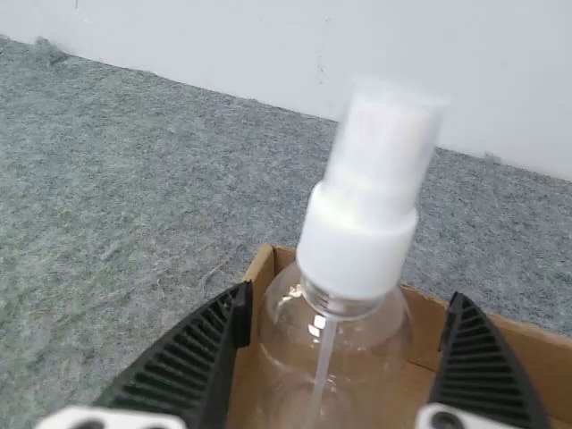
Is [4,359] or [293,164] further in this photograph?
[293,164]

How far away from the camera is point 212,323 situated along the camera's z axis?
115 millimetres

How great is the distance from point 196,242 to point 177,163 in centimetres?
10.5

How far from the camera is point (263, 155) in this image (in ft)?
1.378

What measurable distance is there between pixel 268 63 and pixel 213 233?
9.05 inches

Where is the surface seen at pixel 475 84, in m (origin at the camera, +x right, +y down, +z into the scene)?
(0.183, -0.133, 0.409)

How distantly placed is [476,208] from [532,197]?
65 millimetres

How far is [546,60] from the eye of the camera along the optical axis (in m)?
0.373

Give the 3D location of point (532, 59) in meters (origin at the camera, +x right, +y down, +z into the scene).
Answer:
(0.222, -0.146, 0.376)

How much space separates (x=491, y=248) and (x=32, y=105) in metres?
0.496

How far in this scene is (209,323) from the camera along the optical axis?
0.114 m

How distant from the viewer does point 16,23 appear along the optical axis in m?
0.542

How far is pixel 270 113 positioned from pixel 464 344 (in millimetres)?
412

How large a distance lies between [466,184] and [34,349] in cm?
38.9

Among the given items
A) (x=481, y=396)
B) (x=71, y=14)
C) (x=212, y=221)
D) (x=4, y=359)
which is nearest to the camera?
(x=481, y=396)

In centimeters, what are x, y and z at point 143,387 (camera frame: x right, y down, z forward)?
(-3.2, 3.7, 8.7)

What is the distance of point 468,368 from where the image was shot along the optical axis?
0.084 meters

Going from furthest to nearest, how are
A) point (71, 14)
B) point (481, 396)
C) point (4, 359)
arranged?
point (71, 14)
point (4, 359)
point (481, 396)

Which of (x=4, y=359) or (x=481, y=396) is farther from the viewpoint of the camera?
(x=4, y=359)

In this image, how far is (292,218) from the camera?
0.364 meters

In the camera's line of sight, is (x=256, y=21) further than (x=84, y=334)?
Yes

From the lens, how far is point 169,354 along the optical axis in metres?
0.097

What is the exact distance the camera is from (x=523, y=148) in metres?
0.441
